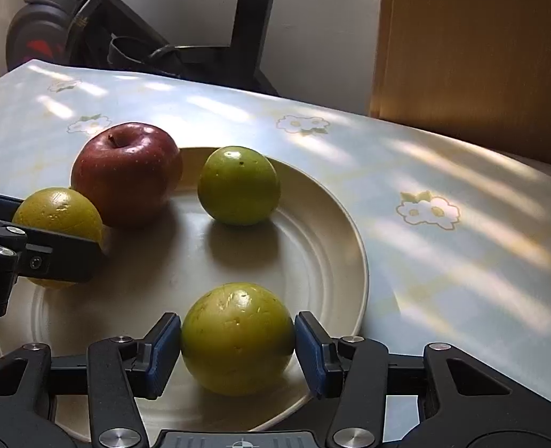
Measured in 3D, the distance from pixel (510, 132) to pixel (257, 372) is thirty-five centimetres.
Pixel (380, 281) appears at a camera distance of twenty-two centimetres.
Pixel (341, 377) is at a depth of ten centimetres.
